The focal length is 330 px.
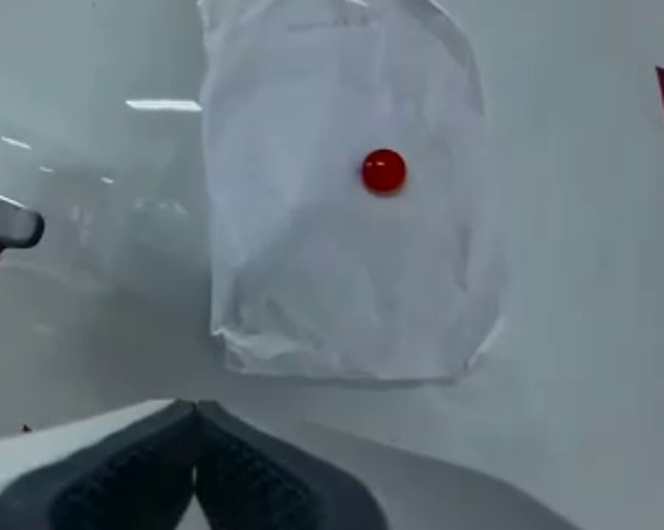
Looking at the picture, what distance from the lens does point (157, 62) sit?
0.874 ft

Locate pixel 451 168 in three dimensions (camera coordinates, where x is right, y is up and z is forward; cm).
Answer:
(8.8, 6.6, 24.4)

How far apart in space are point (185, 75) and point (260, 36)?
0.09m

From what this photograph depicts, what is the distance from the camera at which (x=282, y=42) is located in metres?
0.23

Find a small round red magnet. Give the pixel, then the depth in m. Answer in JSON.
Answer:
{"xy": [379, 174], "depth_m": 0.243}

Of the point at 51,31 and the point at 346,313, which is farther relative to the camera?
the point at 51,31

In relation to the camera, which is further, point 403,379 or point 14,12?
point 14,12

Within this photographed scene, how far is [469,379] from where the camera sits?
23.6cm

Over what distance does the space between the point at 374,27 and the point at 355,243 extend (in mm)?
168

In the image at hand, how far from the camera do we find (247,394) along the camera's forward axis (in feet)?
0.80

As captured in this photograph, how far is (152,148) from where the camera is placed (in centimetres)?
26.1

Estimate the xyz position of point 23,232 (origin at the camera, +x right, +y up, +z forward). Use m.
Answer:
(-0.174, 0.017, 0.135)

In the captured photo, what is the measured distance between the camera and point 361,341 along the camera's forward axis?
0.781ft

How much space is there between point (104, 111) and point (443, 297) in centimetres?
35.6

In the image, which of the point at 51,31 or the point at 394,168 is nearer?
the point at 394,168

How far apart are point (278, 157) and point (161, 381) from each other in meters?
0.21

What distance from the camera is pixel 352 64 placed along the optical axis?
24.1cm

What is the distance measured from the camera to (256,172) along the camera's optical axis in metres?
0.24
